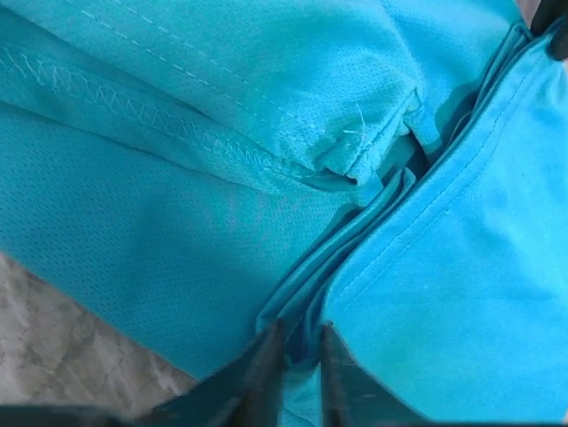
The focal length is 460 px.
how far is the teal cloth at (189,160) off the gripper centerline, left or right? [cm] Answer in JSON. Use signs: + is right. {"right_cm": -3.4}
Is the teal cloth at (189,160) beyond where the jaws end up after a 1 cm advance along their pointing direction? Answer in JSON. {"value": true}
